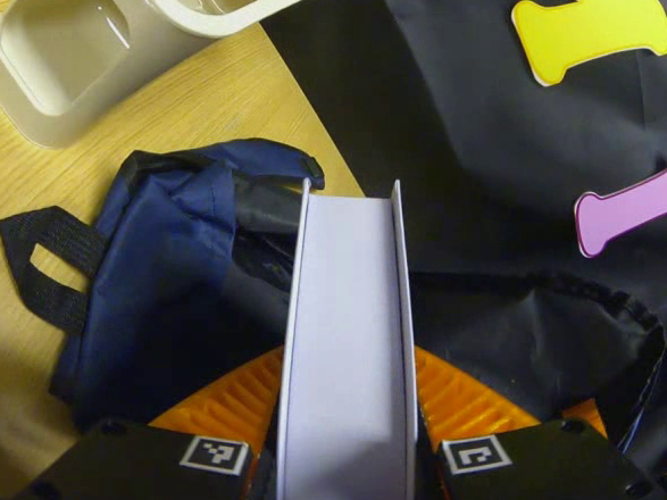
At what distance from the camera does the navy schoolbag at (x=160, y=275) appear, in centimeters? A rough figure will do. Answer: 19 centimeters.
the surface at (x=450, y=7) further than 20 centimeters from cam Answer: Yes.
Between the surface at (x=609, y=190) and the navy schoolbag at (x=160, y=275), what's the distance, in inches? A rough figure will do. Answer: 25 inches.
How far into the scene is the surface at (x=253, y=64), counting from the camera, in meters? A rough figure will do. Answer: 0.39 meters.
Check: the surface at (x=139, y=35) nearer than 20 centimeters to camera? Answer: Yes.
